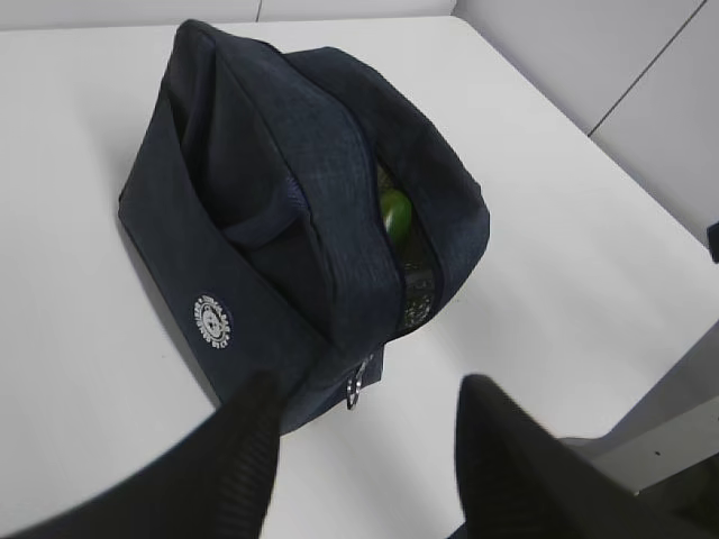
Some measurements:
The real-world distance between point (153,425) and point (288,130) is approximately 22 cm.
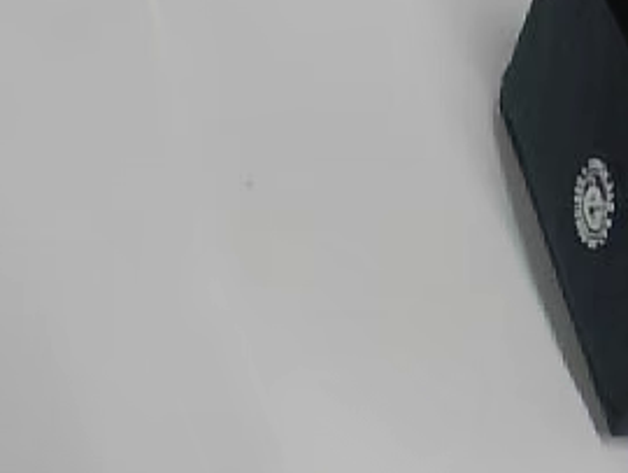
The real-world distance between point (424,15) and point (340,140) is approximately 12 cm.
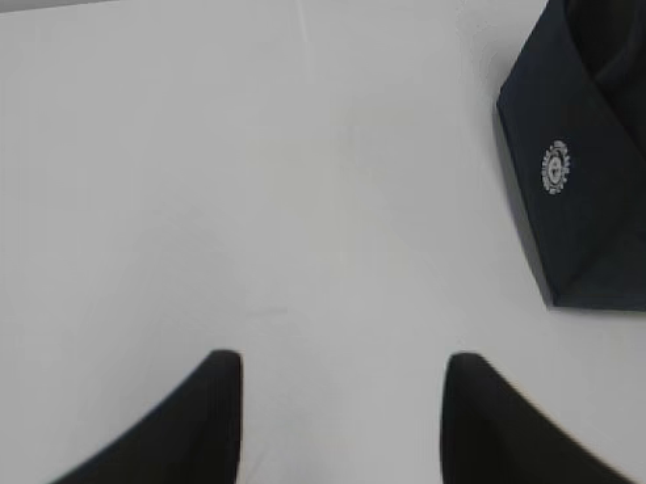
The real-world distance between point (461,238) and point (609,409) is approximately 14 cm.
